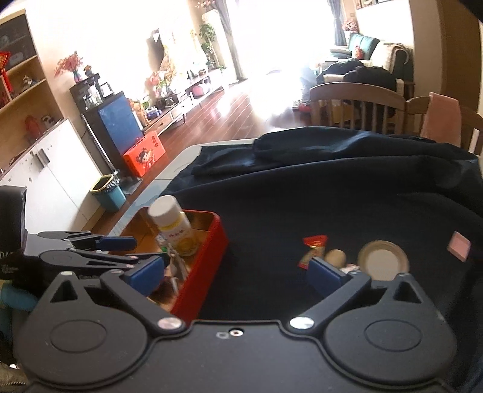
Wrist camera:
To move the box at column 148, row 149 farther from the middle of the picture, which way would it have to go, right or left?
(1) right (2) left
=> (2)
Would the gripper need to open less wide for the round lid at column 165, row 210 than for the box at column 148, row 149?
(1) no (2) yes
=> (2)
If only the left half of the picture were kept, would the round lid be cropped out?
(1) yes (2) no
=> (2)
